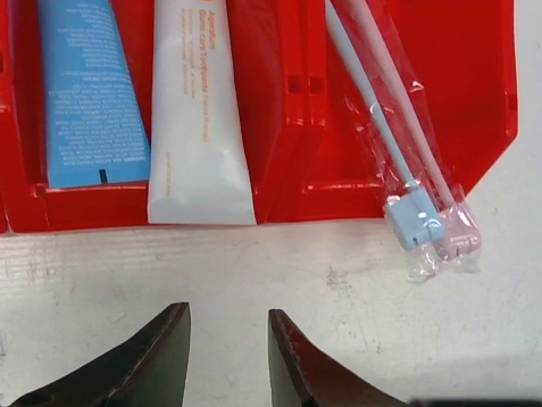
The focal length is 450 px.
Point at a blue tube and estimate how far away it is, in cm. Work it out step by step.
Location: (97, 138)
Opposite edges: (45, 88), (130, 82)
Size in the image = √((130 - 45)² + (88 - 82)²) = 85 px
Physical size ≈ 3.5 cm
Distance from the camera = focal length · physical size / size in the image = 450 · 3.5 / 85 = 18.5 cm
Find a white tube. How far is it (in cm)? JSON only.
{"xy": [200, 185], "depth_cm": 19.8}
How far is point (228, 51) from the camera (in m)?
0.210
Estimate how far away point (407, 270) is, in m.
0.302
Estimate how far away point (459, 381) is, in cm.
32.2
